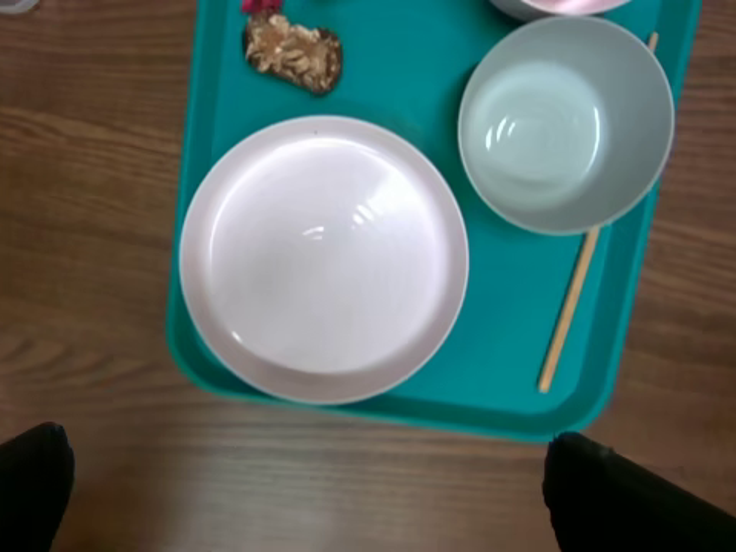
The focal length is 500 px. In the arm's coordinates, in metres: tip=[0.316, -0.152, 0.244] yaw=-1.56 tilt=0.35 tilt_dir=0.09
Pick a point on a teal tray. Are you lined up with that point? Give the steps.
Teal tray: at (417, 43)
Spot straight below the gripper: (320, 288)
Error right in the image ≈ 0.062 m
Error up in the image ≈ 0.159 m
Image right, in the arm's axes = (cos(yaw), sin(yaw)) = (cos(-1.56), sin(-1.56)) = (0.011, -1.000)
Image up, in the arm's axes = (-sin(yaw), cos(yaw)) = (1.000, 0.011)
Move = error right × image right + error up × image up = 0.062 × (0.011, -1.000) + 0.159 × (1.000, 0.011) = (0.160, -0.060) m
Target = tip + move = (0.316, -0.152) + (0.160, -0.060) = (0.476, -0.212) m
Distance to move = √(0.160² + (-0.060)²) = 0.171 m
Lined up (within 0.02 m)? 0.171 ≥ 0.02, so no
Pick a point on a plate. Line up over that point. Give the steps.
Plate: at (325, 262)
Spot straight below the gripper: (320, 288)
Error right in the image ≈ 0.004 m
Error up in the image ≈ 0.017 m
Image right, in the arm's axes = (cos(yaw), sin(yaw)) = (cos(-1.56), sin(-1.56)) = (0.011, -1.000)
Image up, in the arm's axes = (-sin(yaw), cos(yaw)) = (1.000, 0.011)
Move = error right × image right + error up × image up = 0.004 × (0.011, -1.000) + 0.017 × (1.000, 0.011) = (0.017, -0.004) m
Target = tip + move = (0.316, -0.152) + (0.017, -0.004) = (0.333, -0.156) m
Distance to move = √(0.017² + (-0.004)²) = 0.017 m
Lined up before the move (within 0.02 m)? 0.017 < 0.02, so yes
